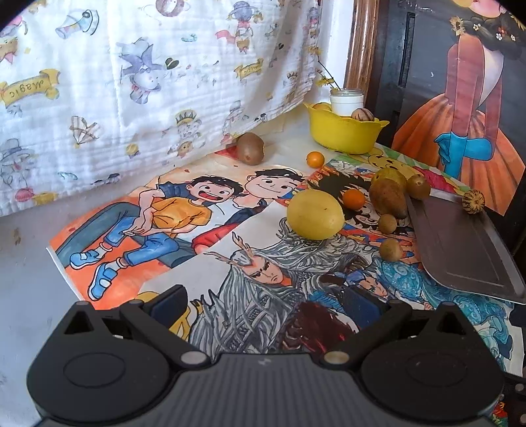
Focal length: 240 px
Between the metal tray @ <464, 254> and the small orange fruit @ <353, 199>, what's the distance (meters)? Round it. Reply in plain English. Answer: Straight line: 0.20 meters.
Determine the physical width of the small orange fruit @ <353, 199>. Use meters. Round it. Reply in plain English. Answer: That'd be about 0.03 meters.
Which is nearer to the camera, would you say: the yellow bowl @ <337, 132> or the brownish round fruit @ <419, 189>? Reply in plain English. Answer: The brownish round fruit is closer.
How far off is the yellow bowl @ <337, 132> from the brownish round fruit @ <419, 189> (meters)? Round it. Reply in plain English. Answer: Straight line: 0.23 meters.
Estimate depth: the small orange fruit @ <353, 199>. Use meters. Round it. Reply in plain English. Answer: It's 0.33 meters away.
